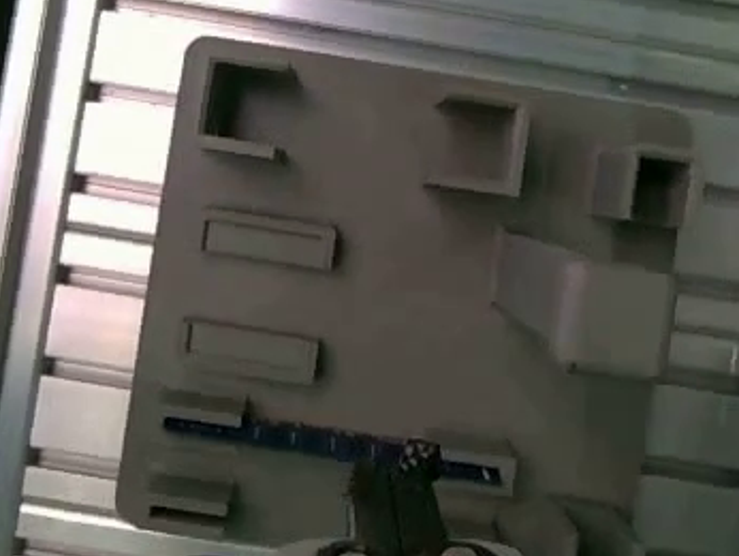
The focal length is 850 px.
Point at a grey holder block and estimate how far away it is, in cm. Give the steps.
Position in the image: (601, 319)
Endpoints: (563, 366), (592, 261)
Span in pixels = √((592 - 563)² + (366 - 261)²) = 109 px
True span ≈ 2.8 cm
Distance from the camera = focal length × true span / span in pixels = 850 × 2.8 / 109 = 21.8 cm
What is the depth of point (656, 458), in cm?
36.2
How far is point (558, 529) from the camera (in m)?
0.33
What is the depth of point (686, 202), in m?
0.32
